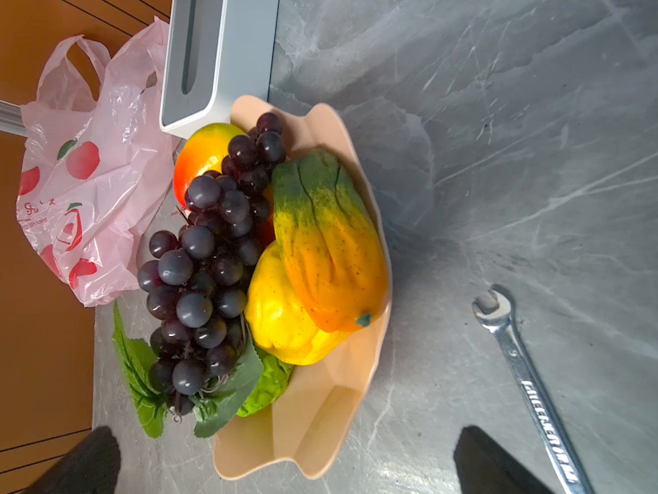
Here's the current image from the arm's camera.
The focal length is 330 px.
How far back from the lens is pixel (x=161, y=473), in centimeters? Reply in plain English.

The distance between the lens and pixel (x=161, y=473) is 41.8 centimeters.

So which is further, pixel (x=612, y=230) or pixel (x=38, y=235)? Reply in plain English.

Of pixel (x=612, y=230) and pixel (x=38, y=235), the one sitting further away is pixel (x=38, y=235).

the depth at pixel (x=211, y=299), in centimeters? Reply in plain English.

Looking through the camera, pixel (x=211, y=299) is about 18.9 centimeters away.

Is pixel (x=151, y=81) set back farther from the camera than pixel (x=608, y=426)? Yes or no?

Yes

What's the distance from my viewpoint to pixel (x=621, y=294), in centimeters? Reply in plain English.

In this image, the depth of pixel (x=621, y=294) is roughly 16.5 centimeters.

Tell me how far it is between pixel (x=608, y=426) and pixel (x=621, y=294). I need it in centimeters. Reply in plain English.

Straight-line distance, pixel (x=608, y=426) to pixel (x=621, y=294): 5.5 centimeters.

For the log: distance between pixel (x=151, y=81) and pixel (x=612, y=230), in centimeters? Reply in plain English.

Pixel (x=151, y=81) and pixel (x=612, y=230) sit about 46.8 centimeters from each other.

